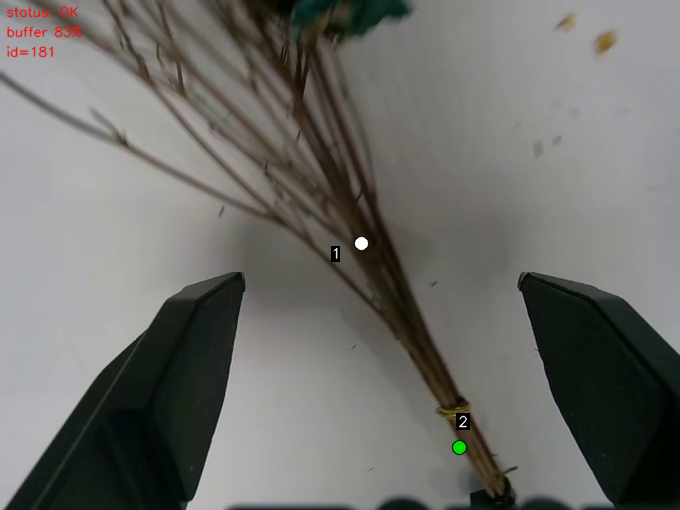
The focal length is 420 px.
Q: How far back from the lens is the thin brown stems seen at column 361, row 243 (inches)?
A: Approximately 4.9 inches
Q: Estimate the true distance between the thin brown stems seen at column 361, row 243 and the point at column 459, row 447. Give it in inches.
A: Approximately 2.7 inches
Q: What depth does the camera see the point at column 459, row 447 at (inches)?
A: Approximately 5.0 inches
